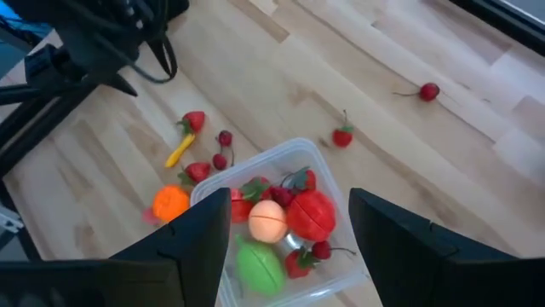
Horizontally, the gripper falls on this side of the peach-coloured ball in the photo: right
Moving the small ribbed orange plastic pumpkin over to the peach-coloured ball requires a horizontal shift in the frame to the right.
Gripper direction (vertical, image) to get away from the small ribbed orange plastic pumpkin: up.
Best lateral move for the gripper to clear the small red berry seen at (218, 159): right.
Looking at the image, the small red berry is positioned relative to the peach-coloured ball in this vertical direction: up.
